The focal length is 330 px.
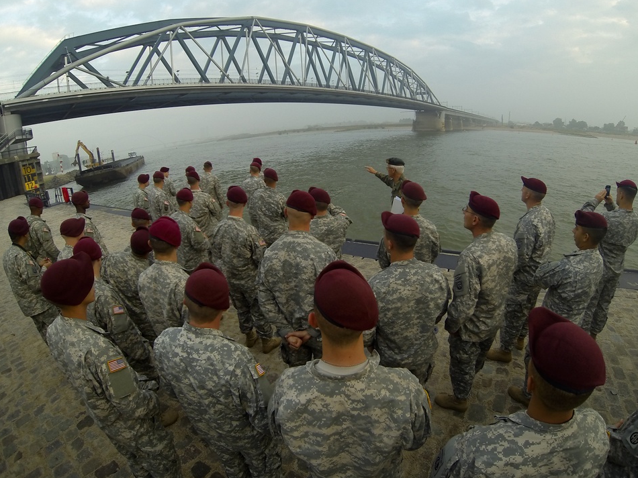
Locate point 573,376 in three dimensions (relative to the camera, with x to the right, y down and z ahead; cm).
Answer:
(98, 53, 128)

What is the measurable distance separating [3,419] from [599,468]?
5.45 meters

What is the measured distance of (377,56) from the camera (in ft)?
251

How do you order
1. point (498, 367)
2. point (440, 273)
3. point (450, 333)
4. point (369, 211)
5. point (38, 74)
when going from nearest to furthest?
point (440, 273) < point (450, 333) < point (498, 367) < point (369, 211) < point (38, 74)

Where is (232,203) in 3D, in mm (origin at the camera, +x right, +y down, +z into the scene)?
(-1192, -483, 4512)

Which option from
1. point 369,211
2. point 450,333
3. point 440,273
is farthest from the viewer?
point 369,211

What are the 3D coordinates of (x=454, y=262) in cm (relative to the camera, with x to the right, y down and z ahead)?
(288, 49, 701)

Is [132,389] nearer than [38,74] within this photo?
Yes

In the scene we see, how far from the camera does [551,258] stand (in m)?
9.61

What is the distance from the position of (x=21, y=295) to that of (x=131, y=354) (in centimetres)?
218

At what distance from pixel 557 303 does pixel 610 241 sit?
6.09 ft

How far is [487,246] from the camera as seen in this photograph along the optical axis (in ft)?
10.0

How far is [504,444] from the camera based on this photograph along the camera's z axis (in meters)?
1.45

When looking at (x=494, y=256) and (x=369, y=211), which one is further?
(x=369, y=211)

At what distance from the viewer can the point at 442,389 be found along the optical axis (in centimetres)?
379

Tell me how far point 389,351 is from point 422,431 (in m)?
1.17

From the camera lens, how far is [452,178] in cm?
2358

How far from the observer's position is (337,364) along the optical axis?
1601 millimetres

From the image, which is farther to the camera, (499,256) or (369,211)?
(369,211)

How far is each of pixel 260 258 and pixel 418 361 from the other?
8.41 feet

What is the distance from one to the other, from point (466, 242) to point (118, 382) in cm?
1024

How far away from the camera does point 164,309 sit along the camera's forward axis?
3172 millimetres

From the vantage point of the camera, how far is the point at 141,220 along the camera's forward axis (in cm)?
483
